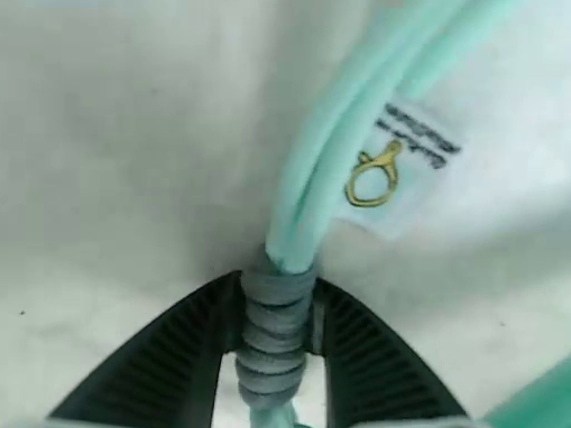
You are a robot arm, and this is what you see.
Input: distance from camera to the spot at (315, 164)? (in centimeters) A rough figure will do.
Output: 12cm
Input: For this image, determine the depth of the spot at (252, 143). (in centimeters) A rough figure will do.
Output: 12cm
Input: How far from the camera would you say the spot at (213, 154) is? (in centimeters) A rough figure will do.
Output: 12cm
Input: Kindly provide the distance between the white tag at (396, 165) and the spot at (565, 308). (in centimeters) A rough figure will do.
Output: 6cm
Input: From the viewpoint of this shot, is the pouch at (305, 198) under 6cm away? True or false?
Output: false
